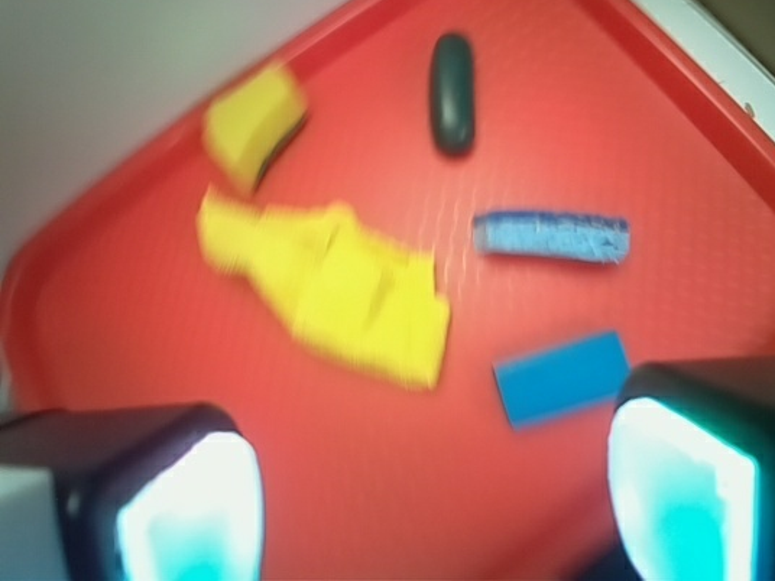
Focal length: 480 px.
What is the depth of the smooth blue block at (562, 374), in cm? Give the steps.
Physical size ≈ 3.0 cm
Endpoints: (555, 349), (573, 410)
Size in the image = sqrt((573 - 555)^2 + (410 - 349)^2) = 64 px
Depth = focal length * physical size / size in the image = 480 * 3.0 / 64 = 22.5 cm
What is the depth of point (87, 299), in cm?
26.7
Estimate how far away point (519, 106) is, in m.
0.268
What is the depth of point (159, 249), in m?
0.269
